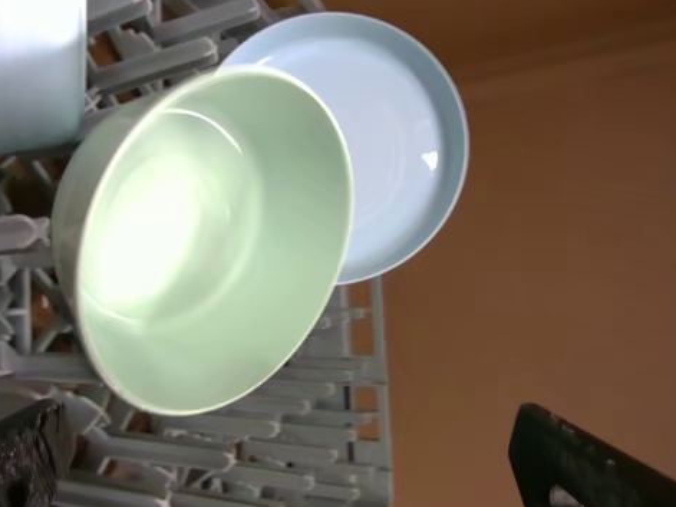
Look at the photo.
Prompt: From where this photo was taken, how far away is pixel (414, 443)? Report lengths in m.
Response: roughly 0.61 m

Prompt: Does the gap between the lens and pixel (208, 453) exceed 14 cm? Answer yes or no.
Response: yes

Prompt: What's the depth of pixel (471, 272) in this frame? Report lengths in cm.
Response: roughly 62 cm

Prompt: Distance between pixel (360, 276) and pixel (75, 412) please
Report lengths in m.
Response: roughly 0.18 m

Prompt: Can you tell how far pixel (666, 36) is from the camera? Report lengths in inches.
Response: roughly 23 in

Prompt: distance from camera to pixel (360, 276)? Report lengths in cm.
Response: roughly 31 cm

